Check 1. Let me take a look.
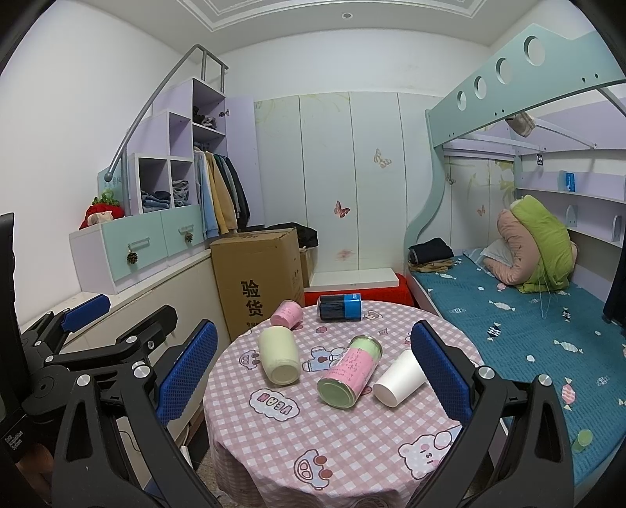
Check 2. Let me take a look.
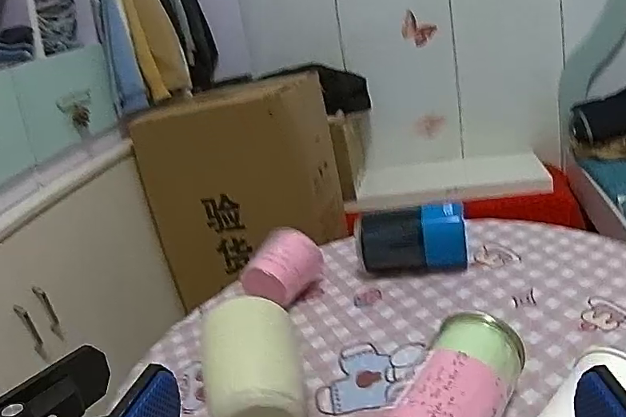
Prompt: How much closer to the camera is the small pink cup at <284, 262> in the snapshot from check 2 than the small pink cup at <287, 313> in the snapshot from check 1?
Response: 3.8 in.

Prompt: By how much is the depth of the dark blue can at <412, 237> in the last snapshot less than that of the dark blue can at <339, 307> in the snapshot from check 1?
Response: 4.1 in.

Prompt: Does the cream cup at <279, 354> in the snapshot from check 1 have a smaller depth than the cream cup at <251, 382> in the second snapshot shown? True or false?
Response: False.

